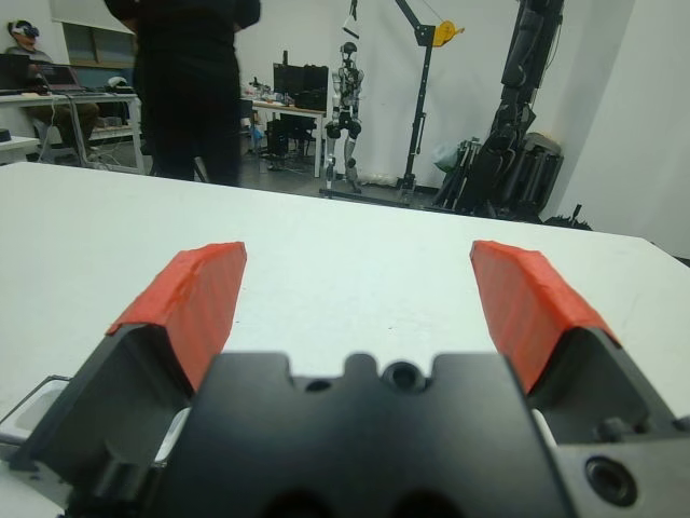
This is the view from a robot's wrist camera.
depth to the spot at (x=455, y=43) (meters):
2.72
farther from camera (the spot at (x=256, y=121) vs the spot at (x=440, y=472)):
spot at (x=256, y=121)
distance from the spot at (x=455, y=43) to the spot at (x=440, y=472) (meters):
3.46
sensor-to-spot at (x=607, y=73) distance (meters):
2.27
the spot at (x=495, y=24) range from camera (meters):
2.62
